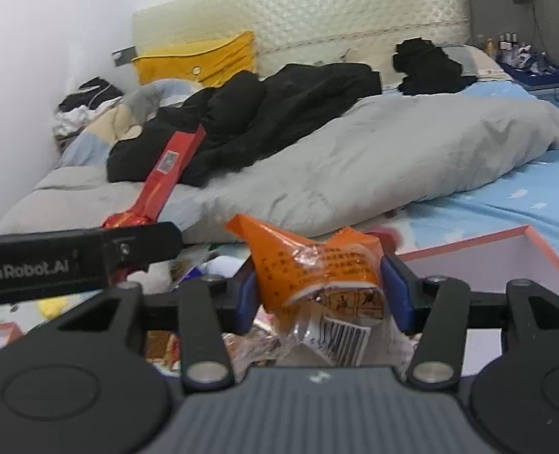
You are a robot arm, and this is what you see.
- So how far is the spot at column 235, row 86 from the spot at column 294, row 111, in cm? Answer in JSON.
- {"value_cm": 19.6}
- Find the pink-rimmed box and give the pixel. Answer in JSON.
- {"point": [549, 258]}
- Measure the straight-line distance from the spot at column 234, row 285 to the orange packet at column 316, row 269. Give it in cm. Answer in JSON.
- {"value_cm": 2.8}
